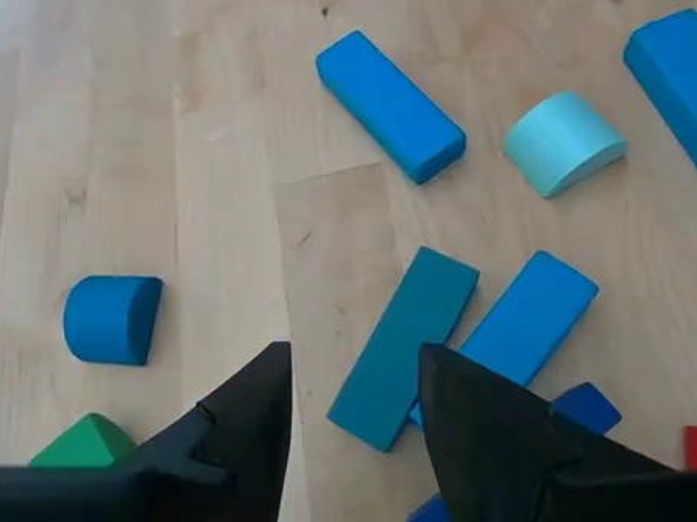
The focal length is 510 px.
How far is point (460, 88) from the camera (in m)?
0.22
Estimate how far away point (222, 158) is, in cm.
23.6
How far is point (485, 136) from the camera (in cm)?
21.1
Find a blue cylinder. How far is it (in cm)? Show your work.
Location: (113, 303)
Endpoints: (64, 314), (155, 322)
Apparent size = √((155 - 64)² + (322 - 314)²) = 91 px
Actual size ≈ 3.5 cm
Depth = focal length · actual size / apparent size = 510 · 3.5 / 91 = 19.6 cm
